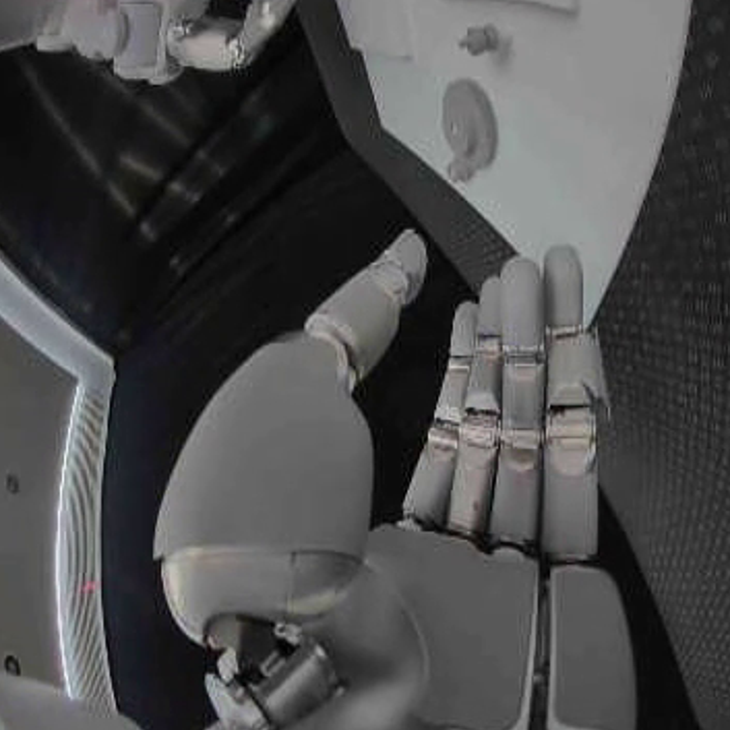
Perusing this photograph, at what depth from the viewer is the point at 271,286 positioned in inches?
44.98

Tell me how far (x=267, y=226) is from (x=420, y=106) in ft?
4.24

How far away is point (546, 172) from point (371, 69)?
0.25 meters

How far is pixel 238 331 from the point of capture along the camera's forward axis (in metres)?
1.12

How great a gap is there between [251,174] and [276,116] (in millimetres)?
281

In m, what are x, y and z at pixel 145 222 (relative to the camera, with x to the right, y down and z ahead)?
(-1.313, -0.670, 1.340)

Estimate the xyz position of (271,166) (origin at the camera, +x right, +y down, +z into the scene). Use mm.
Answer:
(-509, -844, 1349)

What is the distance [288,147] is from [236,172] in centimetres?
29.8

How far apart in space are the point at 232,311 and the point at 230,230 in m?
0.54

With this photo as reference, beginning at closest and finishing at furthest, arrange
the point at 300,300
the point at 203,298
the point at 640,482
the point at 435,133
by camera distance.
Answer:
the point at 640,482 < the point at 435,133 < the point at 300,300 < the point at 203,298

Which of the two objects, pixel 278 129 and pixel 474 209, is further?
pixel 278 129

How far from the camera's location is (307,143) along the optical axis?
1.32 meters

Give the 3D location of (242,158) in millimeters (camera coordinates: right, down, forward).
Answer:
(-656, -866, 1287)

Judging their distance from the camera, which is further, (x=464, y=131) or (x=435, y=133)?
(x=435, y=133)

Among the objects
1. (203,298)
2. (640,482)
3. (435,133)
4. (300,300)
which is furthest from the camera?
(203,298)

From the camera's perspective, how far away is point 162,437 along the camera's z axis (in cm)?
107.7

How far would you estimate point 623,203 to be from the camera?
9.4cm

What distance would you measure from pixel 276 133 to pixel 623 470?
164.1 cm

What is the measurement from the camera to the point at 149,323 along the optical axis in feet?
4.85

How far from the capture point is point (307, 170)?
139.9cm

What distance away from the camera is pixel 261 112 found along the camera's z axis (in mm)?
1178

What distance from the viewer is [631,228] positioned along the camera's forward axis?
96 mm

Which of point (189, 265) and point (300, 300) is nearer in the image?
point (300, 300)
